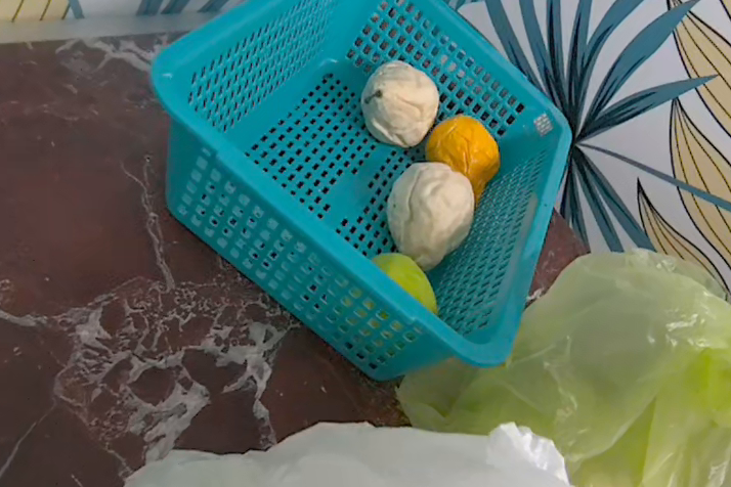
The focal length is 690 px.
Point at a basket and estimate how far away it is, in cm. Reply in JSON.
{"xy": [308, 235], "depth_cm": 38.1}
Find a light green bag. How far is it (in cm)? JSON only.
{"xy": [642, 372], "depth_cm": 42.2}
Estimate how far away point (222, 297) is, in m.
0.457
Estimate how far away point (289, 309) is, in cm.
47.5
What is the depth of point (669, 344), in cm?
41.8
